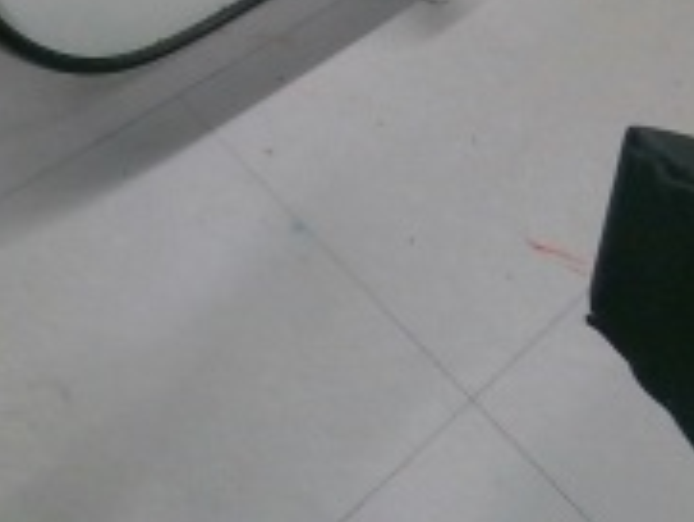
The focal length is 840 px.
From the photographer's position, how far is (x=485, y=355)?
0.175 meters

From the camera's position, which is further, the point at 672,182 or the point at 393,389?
the point at 393,389

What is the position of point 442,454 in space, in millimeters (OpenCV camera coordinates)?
(17, 37, 162)

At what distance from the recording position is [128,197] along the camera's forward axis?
173mm

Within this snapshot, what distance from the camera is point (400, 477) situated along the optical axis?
15.8 cm

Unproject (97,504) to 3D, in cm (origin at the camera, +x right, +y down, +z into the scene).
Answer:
(-4.4, 4.3, 14.1)

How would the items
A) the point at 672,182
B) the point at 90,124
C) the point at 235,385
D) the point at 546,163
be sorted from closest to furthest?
the point at 672,182 → the point at 235,385 → the point at 90,124 → the point at 546,163

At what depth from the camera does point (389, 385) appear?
0.546 feet

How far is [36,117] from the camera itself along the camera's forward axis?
0.579 feet

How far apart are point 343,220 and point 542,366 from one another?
0.166 feet

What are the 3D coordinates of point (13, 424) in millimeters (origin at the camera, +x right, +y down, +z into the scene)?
(-61, 30, 144)

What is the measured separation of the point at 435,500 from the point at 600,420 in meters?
0.039

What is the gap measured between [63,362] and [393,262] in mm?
71

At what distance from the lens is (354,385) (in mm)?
165

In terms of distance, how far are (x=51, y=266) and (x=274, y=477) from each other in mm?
60

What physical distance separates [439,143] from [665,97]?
0.065m

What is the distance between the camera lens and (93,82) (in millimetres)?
185

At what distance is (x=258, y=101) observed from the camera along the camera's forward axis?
7.57 inches

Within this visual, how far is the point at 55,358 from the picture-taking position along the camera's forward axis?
0.152m

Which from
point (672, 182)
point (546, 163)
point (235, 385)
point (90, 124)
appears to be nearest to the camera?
point (672, 182)

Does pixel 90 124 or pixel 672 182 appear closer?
pixel 672 182

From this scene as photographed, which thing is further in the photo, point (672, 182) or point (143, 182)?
point (143, 182)

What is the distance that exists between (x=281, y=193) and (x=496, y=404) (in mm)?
62
